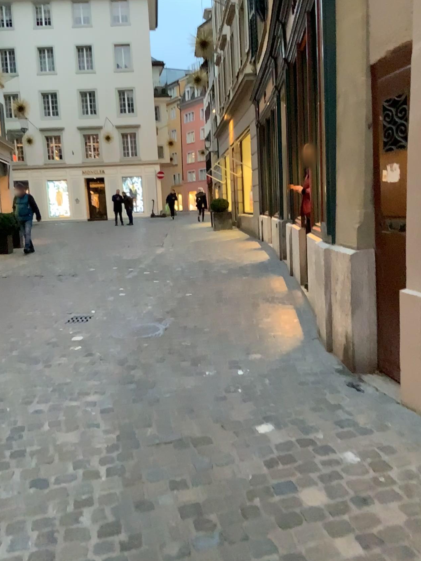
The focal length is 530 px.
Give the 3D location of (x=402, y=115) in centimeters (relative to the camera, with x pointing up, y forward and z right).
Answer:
(94, 300, 109)

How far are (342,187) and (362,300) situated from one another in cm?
81

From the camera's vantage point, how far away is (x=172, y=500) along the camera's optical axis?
2.24 meters

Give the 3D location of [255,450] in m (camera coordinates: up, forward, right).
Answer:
(-0.82, 2.60, 0.22)

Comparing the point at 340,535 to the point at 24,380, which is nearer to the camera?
the point at 340,535

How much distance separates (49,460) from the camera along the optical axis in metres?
2.67

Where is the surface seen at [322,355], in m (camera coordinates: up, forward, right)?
(-0.56, 4.03, 0.84)

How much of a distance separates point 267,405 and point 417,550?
139cm

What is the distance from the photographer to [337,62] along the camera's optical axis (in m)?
3.51

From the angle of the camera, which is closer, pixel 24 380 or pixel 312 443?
pixel 312 443

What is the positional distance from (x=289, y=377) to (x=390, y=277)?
37.4 inches

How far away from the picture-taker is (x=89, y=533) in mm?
2064

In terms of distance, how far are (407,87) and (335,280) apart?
1444 mm

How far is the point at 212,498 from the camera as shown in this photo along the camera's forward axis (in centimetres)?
223

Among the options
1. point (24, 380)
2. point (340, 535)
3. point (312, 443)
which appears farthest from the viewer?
point (24, 380)

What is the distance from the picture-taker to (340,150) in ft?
11.9

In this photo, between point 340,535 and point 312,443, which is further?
point 312,443

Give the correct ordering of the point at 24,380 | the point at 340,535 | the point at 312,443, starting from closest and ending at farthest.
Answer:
the point at 340,535 → the point at 312,443 → the point at 24,380

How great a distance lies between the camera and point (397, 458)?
2410 millimetres

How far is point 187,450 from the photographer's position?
8.73 feet

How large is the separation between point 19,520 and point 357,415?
173cm

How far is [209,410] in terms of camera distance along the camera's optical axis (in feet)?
10.3

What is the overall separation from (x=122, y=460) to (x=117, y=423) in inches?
18.4
